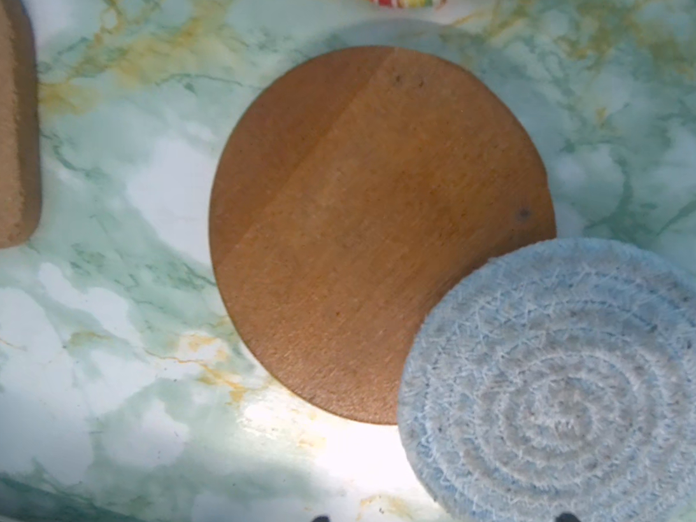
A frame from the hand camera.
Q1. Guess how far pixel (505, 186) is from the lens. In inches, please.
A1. 4.7

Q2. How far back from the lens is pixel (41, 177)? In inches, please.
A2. 7.0

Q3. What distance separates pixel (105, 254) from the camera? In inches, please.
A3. 6.9

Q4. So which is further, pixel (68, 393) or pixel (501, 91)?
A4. pixel (68, 393)

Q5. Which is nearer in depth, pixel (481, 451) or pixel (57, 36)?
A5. pixel (481, 451)

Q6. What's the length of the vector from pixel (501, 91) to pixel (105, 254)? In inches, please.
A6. 5.8

